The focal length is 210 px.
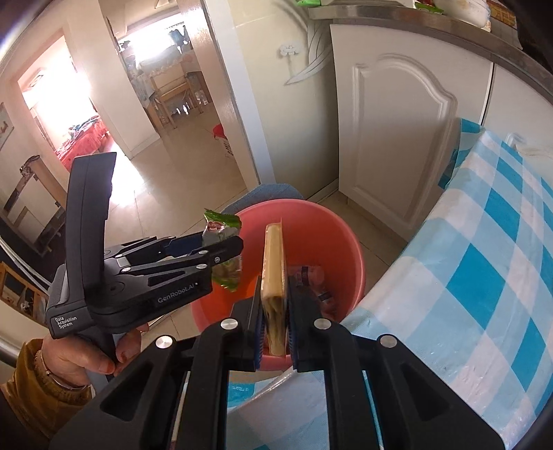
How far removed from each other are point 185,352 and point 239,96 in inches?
20.28

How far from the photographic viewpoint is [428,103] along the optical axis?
12.16 inches

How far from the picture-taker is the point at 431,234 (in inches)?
5.83

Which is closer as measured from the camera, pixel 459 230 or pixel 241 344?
pixel 241 344

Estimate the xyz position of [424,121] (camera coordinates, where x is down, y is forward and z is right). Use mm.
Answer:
(-241, 348, 330)

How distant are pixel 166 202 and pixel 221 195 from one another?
41.0 centimetres

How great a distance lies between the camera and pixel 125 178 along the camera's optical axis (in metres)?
1.605

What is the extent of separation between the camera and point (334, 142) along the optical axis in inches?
30.26

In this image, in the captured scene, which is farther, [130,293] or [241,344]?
[130,293]

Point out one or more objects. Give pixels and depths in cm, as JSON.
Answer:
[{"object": "bag", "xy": [223, 222], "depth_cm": 20.0}, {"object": "bin", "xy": [349, 242], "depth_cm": 25.6}]

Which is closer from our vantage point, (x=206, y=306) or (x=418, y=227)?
(x=206, y=306)

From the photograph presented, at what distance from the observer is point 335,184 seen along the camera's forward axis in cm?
93.6

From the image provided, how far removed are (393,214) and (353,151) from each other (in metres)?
0.247

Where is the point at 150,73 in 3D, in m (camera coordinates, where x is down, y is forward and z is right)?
(-1.516, 1.370, -1.251)

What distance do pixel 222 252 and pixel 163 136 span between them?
2.384m

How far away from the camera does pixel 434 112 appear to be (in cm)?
31.2

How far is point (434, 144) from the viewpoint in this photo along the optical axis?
1.190 ft

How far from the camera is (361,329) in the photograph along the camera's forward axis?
0.120 meters
